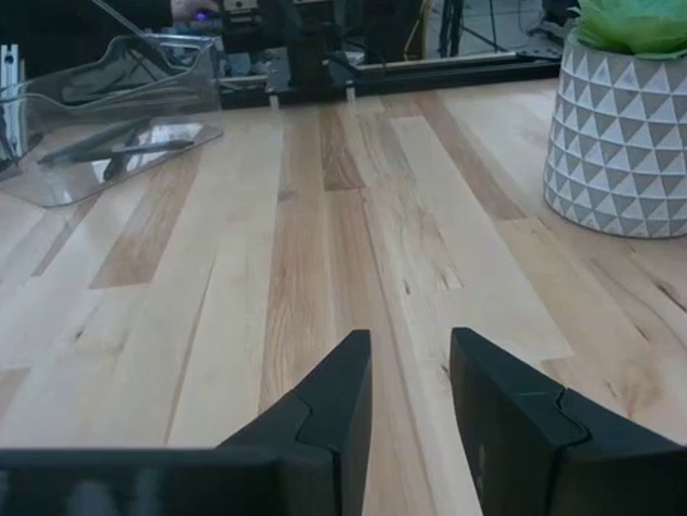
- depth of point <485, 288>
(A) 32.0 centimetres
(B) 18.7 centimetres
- (A) 32.0 centimetres
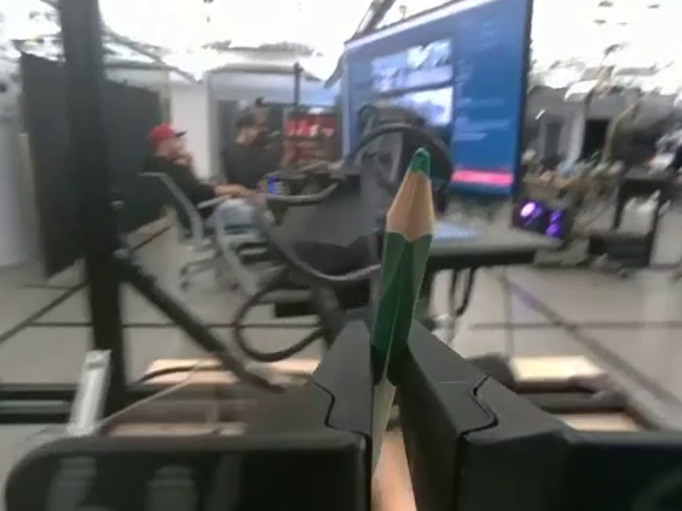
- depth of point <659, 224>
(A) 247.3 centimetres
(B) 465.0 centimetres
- (B) 465.0 centimetres
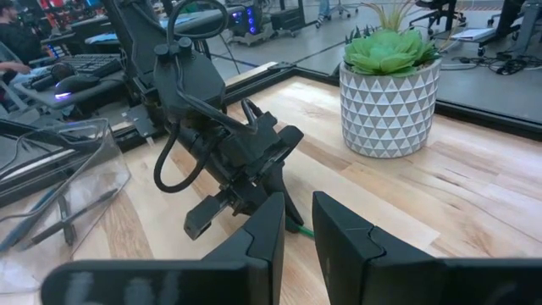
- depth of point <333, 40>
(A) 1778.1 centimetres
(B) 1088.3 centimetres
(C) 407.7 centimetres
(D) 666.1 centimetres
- (C) 407.7 centimetres
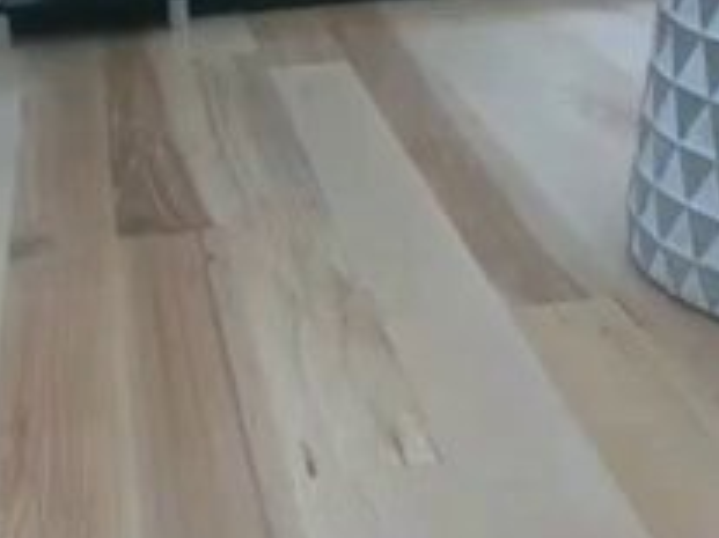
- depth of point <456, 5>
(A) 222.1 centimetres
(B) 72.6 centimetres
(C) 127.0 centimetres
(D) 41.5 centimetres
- (B) 72.6 centimetres
